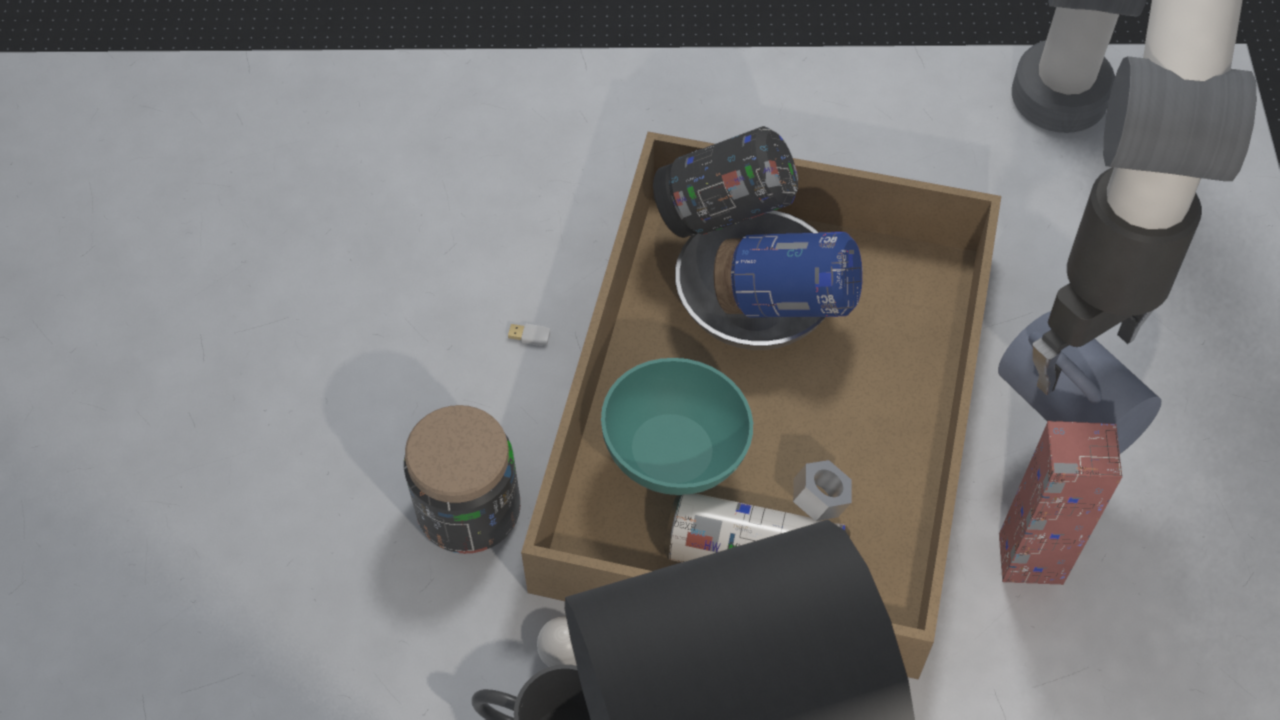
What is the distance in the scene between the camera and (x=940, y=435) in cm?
129.9

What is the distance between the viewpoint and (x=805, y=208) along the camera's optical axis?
139.8 cm

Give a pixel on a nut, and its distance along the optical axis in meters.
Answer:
(827,482), 1.228 meters

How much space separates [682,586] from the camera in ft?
1.944

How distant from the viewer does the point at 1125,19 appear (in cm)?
271.8

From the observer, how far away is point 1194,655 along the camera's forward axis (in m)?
1.205

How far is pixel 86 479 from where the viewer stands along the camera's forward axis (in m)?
1.286

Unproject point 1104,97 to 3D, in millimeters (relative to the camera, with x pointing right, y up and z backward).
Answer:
(414, 234, -1440)

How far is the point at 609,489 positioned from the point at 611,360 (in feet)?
0.390

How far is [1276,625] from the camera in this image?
121.7cm

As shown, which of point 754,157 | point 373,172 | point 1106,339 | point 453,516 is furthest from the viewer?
point 373,172

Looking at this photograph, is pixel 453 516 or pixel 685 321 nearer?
pixel 453 516

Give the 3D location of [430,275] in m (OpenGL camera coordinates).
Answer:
(-0.180, 0.072, -1.386)

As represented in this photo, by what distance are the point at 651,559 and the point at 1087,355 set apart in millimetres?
359

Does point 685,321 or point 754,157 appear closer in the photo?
point 754,157

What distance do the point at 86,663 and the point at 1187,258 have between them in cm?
95.6

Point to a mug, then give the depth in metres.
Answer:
[1081, 386], 1.129 metres

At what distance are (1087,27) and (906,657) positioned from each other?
0.567 metres

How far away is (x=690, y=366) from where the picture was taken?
1.257 metres
